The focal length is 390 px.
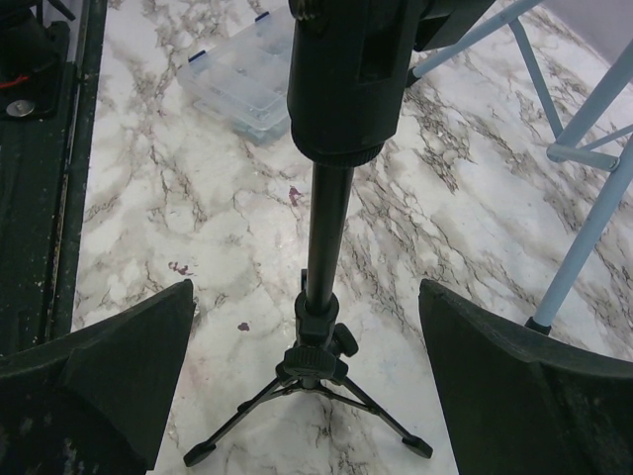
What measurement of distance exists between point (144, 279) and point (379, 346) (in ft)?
0.700

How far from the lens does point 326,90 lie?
6.6 cm

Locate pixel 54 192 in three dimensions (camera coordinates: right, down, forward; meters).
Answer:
(-0.271, -0.049, 0.392)

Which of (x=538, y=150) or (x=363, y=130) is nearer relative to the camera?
(x=363, y=130)

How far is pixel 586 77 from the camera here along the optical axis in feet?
1.788

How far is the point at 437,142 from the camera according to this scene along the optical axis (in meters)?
0.457

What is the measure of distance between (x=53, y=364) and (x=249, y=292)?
26.8 cm

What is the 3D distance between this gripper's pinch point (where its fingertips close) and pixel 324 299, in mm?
9

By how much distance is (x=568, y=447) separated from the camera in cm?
6.3

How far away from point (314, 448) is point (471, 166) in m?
0.333

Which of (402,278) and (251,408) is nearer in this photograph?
(251,408)

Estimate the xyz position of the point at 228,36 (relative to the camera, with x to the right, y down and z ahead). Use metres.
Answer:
(-0.131, -0.296, 0.557)

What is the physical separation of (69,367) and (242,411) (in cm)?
18.5

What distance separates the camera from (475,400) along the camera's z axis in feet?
0.313

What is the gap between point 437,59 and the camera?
45.1cm

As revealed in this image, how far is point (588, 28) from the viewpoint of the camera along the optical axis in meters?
0.601

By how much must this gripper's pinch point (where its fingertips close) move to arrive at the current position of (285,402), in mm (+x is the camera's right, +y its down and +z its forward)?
(-20, 104, 146)

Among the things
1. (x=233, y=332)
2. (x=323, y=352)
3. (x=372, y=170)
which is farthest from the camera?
(x=372, y=170)

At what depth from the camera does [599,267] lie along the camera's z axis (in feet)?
1.229

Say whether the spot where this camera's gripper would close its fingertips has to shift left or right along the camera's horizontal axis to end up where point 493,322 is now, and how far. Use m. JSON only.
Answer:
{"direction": "right", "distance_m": 0.050}

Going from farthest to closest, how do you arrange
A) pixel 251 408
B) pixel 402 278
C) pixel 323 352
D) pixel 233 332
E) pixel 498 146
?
pixel 498 146
pixel 402 278
pixel 233 332
pixel 251 408
pixel 323 352

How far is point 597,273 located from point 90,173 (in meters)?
0.523

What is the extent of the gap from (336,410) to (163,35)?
549 millimetres

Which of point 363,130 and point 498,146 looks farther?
point 498,146

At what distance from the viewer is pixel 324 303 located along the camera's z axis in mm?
154

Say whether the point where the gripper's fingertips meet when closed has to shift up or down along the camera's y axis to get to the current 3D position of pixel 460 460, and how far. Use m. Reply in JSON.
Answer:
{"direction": "down", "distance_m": 0.042}

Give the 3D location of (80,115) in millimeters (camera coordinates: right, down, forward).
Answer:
(-287, -150, 461)
